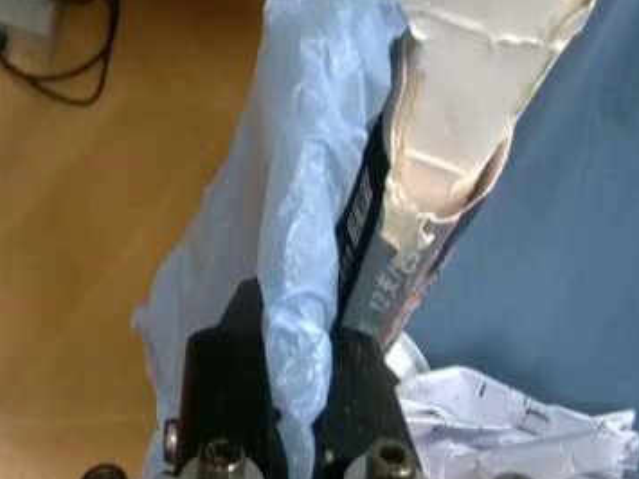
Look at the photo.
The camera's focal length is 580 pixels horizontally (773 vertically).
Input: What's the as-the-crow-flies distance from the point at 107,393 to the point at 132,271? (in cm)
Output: Around 14.5 centimeters.
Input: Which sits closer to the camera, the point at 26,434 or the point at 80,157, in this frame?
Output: The closer one is the point at 26,434.
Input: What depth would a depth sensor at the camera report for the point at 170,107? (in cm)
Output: Somewhere near 95.3 centimeters.
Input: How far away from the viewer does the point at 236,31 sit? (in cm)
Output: It's 105.1 centimeters away.
